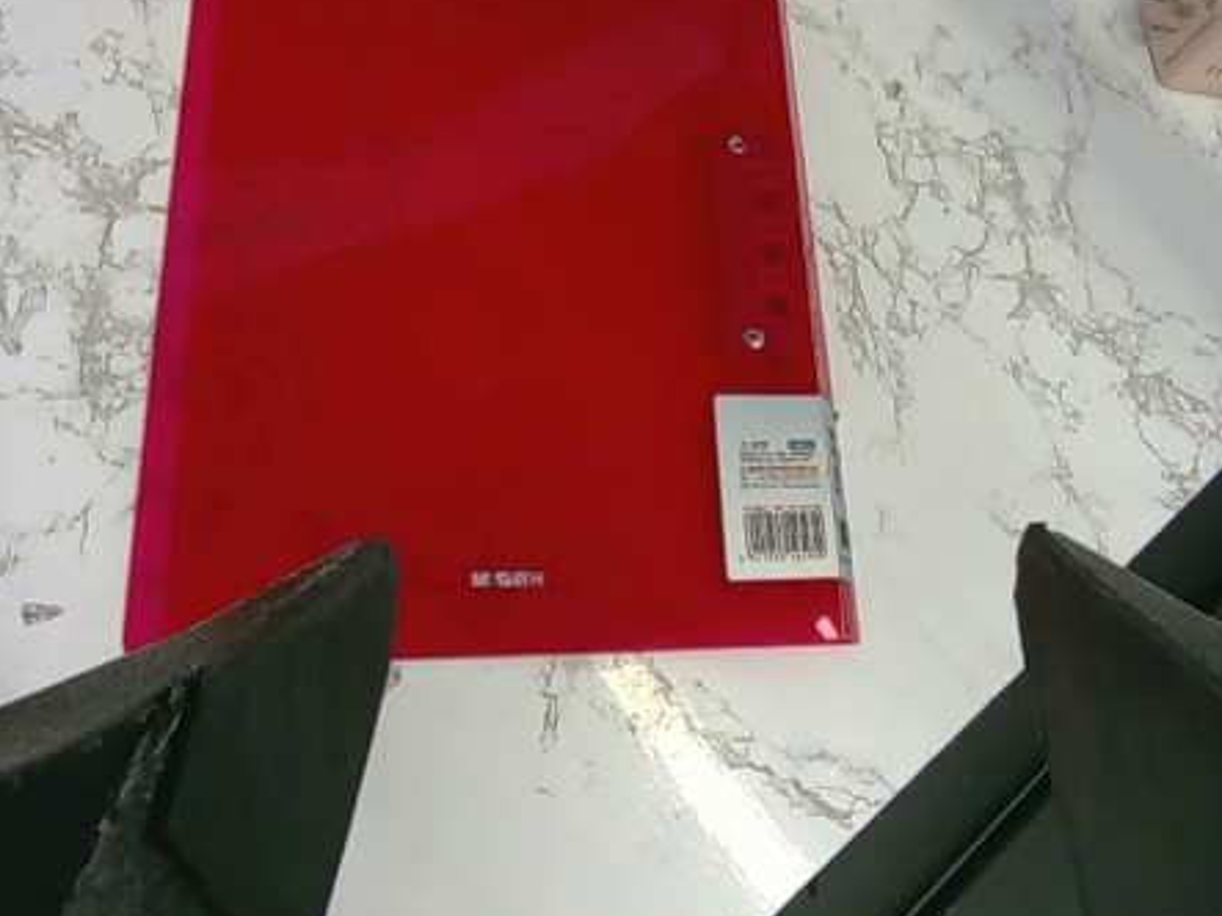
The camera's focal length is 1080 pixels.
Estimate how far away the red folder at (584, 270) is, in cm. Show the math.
Physical size: about 23.7 cm
Edge pixels: (166, 258), (812, 278)
Apparent size = sqrt((812 - 166)^2 + (278 - 258)^2) = 646 px
Depth = focal length * physical size / apparent size = 1080 * 23.7 / 646 = 39.6 cm
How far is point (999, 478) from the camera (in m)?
0.445
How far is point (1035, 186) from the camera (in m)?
0.506
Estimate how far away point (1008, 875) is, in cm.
38.6
